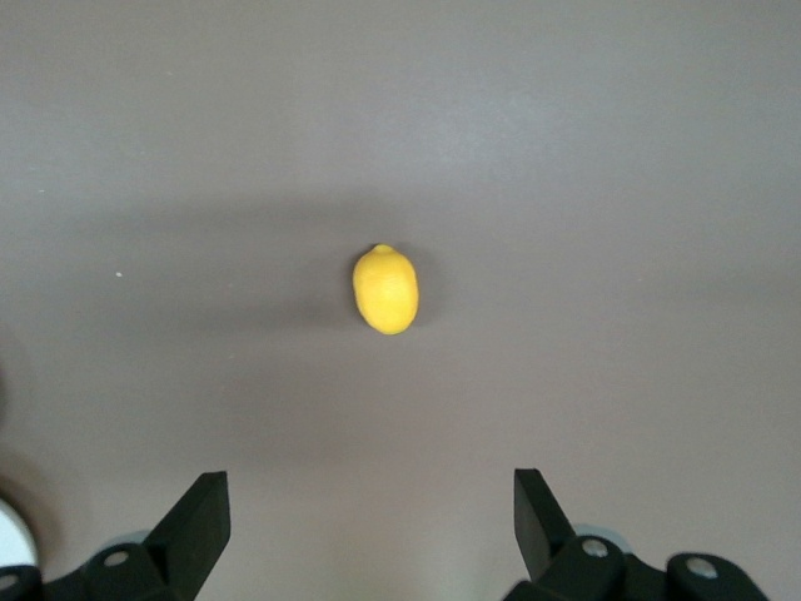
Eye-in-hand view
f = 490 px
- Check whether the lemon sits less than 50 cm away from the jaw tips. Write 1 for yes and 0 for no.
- 1
